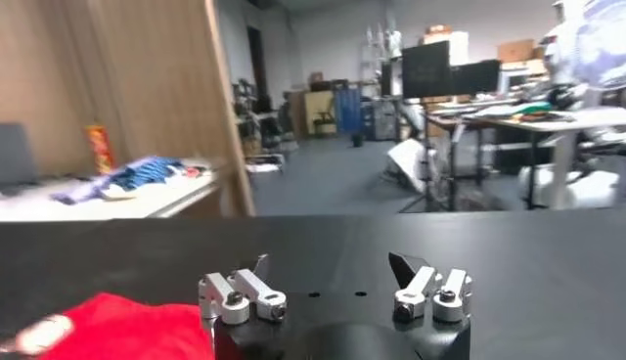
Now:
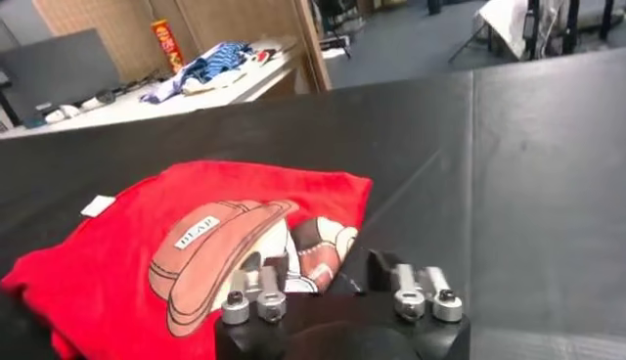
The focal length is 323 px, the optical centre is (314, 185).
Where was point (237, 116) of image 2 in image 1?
[152, 232]
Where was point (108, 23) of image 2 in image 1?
[40, 119]
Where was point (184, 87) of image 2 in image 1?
[104, 192]
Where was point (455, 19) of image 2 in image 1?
[373, 153]
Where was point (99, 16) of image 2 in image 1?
[30, 111]
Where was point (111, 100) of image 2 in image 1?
[18, 193]
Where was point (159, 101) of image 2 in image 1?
[75, 202]
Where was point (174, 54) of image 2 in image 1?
[105, 156]
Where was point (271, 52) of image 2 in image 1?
[201, 169]
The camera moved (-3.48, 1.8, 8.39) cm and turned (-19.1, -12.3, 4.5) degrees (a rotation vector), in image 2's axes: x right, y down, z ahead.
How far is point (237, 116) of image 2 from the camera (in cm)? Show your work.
Same point in image 1: (152, 232)
Lens distortion: small
Without the rotation = (152, 232) rotated by (19.1, 12.3, -4.5) degrees = (231, 133)
Shift in y = 133 - 116 = 17 px
Pixels from centre = 133 - 185 = -52 px
Depth = (focal length · move down - pixels from centre · move ahead) / shift = (323 · 1.8 - (-52) · 8.39) / 17 = (581.4 - (-436.28)) / 17 = 1017.68 / 17 = 59.9 cm
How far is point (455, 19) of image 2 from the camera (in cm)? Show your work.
Same point in image 1: (373, 153)
Lens distortion: small
Without the rotation = (373, 153) rotated by (19.1, 12.3, -4.5) degrees = (452, 20)
Shift in x = 452 - 455 = -3 px, too small to triangulate
Depth ≈ 437.6 cm
